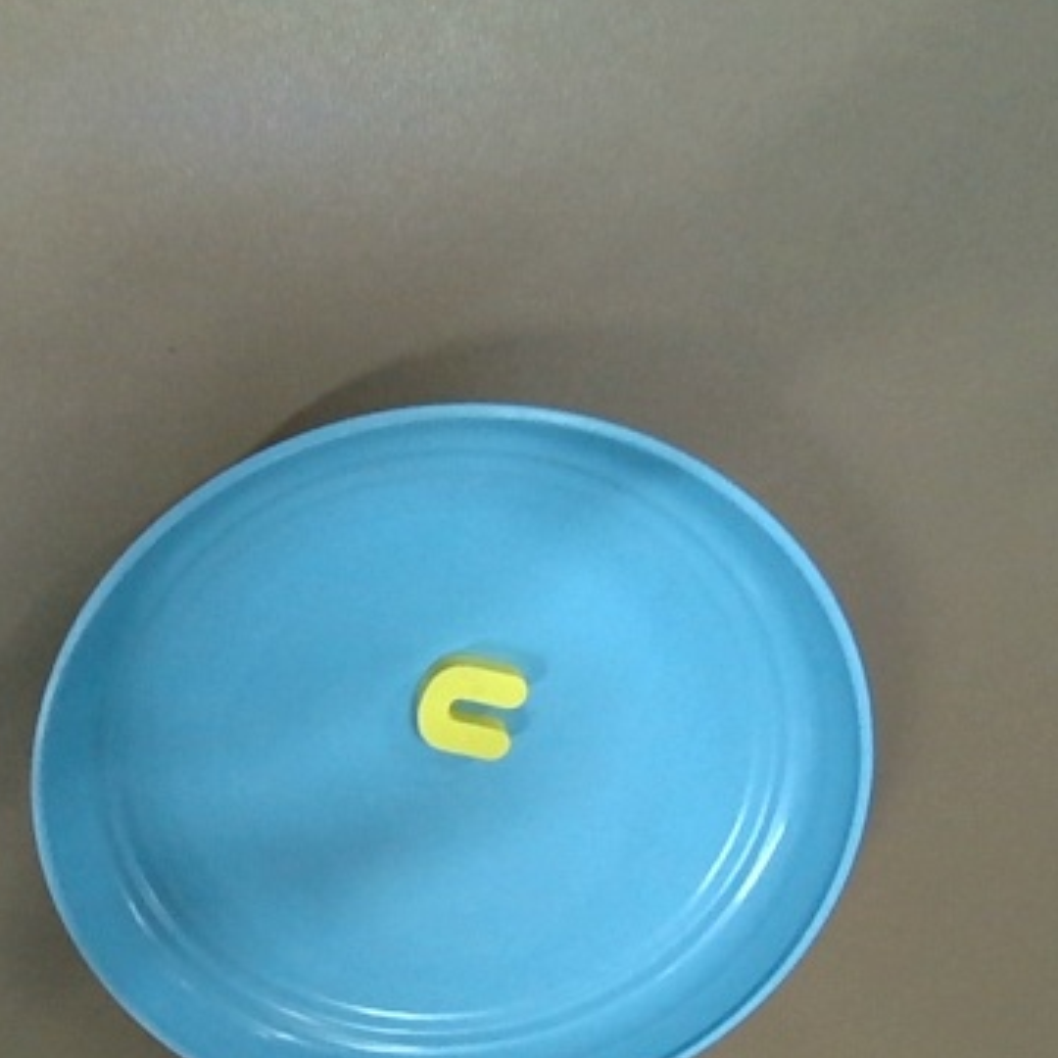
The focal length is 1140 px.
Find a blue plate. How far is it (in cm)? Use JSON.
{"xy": [374, 921], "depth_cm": 30.4}
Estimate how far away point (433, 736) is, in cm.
27.5
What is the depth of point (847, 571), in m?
0.271
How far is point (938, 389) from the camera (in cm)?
25.3
